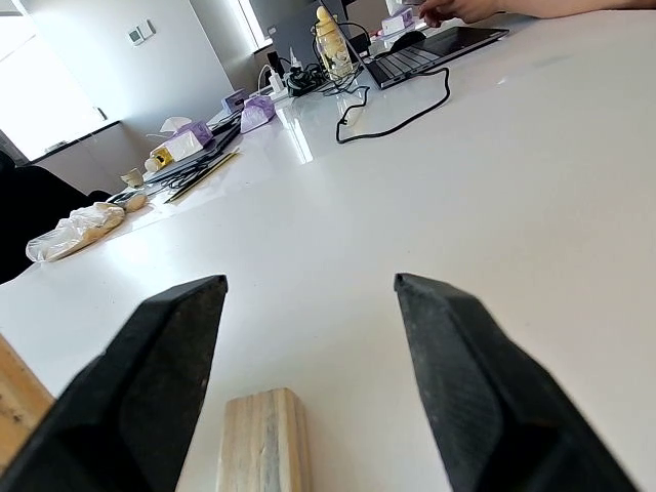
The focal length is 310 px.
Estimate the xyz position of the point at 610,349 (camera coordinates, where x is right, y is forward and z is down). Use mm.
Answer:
(118, 125, 34)

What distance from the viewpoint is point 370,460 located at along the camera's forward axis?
133 mm

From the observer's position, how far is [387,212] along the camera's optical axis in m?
0.271

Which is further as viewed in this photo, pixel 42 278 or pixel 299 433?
pixel 42 278

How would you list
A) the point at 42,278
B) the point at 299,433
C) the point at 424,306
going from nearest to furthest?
the point at 424,306, the point at 299,433, the point at 42,278

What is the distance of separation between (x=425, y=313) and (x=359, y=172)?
0.305 meters

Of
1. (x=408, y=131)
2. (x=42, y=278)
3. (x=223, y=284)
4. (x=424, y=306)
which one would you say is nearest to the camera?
(x=424, y=306)

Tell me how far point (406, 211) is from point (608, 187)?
12.6 centimetres

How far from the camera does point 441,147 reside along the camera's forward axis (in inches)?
12.86

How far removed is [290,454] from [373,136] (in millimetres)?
409

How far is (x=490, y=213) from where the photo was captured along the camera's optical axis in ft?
0.707

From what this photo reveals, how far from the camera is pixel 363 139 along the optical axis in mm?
448

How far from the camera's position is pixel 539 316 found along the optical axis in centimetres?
14.7

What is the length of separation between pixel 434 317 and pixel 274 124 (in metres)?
0.859

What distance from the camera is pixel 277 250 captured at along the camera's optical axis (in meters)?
0.298

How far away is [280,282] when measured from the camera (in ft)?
0.837

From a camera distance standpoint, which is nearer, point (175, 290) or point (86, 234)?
point (175, 290)

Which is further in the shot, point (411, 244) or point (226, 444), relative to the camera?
point (411, 244)

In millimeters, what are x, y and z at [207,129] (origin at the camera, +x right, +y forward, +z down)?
(-321, 907, -391)

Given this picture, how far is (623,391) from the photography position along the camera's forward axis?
11.2cm

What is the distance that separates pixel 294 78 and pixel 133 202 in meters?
0.647

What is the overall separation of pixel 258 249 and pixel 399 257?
153 mm

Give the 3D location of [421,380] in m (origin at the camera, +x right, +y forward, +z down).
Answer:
(0.028, 0.084, 0.031)
